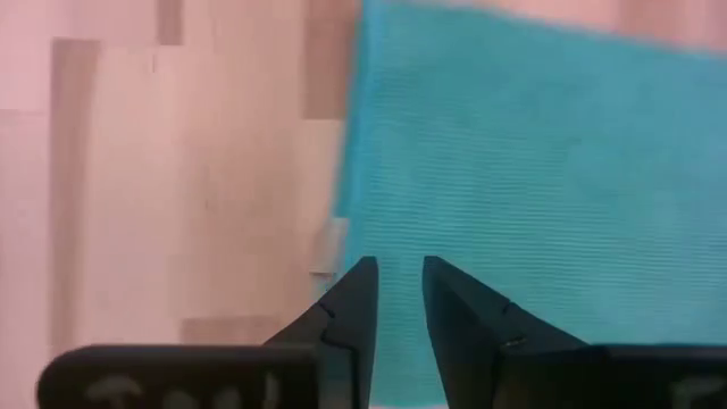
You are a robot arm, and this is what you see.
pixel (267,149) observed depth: 139 mm
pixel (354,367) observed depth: 66 mm
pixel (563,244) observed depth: 151 mm
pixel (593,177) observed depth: 154 mm
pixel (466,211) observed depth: 145 mm
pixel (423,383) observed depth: 141 mm
